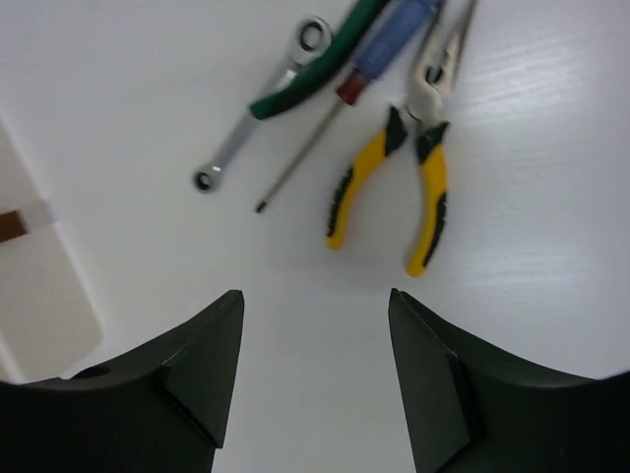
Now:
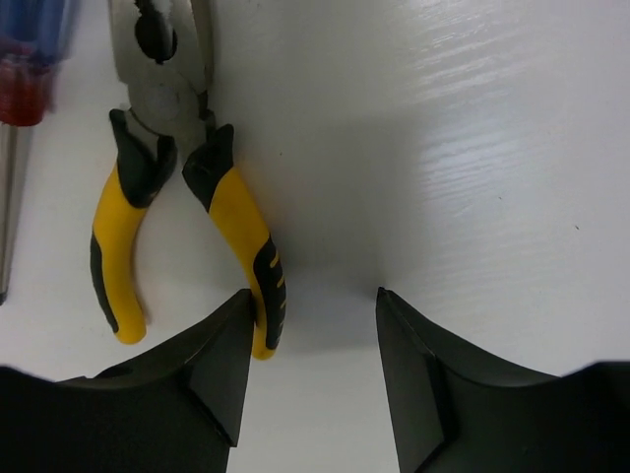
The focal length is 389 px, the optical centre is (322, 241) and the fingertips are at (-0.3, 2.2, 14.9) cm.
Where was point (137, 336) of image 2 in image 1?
[338, 245]
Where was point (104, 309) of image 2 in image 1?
[331, 215]
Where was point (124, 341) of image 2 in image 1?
[330, 246]
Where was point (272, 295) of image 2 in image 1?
[440, 223]
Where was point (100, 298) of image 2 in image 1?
[335, 208]
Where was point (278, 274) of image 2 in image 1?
[445, 212]
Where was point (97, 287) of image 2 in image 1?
[338, 200]
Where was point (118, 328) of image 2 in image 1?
[332, 233]
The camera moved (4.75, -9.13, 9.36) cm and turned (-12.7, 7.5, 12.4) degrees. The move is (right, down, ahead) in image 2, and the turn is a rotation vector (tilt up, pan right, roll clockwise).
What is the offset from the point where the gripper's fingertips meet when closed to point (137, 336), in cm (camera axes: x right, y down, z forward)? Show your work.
Same point in image 1: (338, 245)
Lens distortion: small
With the camera's turn undone = (338, 245) rotated by (12.7, -7.5, -12.4) degrees = (278, 160)
Disparity in y = 160 − 336 = -176 px
Pixels from centre = 160 − 241 = -81 px
Depth = (focal length × move down − pixels from centre × move ahead) ÷ disparity = (389 × (-9.13) − (-81) × 9.36) ÷ (-176) = (-3551.57 − (-758.16)) ÷ (-176) = -2793.41 ÷ (-176) = 15.9 cm
Right of the camera = (x − centre x) × depth ÷ focal length = (137 − 322) × 15.9 ÷ 389 = -7.6 cm
Down from the camera = (y − centre y) × depth ÷ focal length = (336 − 241) × 15.9 ÷ 389 = 3.9 cm
From the fingertips = (right, down, depth) − fingertips = (-7.6, 3.9, 15.9) − (-0.3, 2.2, 14.9) = (-7.3, 1.7, 1.0) cm
Between the fingers? no
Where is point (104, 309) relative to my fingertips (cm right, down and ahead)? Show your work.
Same point in image 1: (331, 215)
Lens distortion: small
With the camera's turn undone = (331, 215) rotated by (12.7, -7.5, -12.4) degrees = (264, 130)
Disparity in y = 130 − 309 = -179 px
Pixels from centre = 130 − 241 = -111 px
Depth = (focal length × move down − pixels from centre × move ahead) ÷ disparity = (389 × (-9.13) − (-111) × 9.36) ÷ (-179) = (-3551.57 − (-1038.96)) ÷ (-179) = -2512.61 ÷ (-179) = 14.0 cm
Right of the camera = (x − centre x) × depth ÷ focal length = (104 − 322) × 14.0 ÷ 389 = -7.8 cm
Down from the camera = (y − centre y) × depth ÷ focal length = (309 − 241) × 14.0 ÷ 389 = 2.4 cm
From the fingertips = (right, down, depth) − fingertips = (-7.8, 2.4, 14.0) − (-0.3, 2.2, 14.9) = (-7.5, 0.2, -0.9) cm
Between the fingers? no
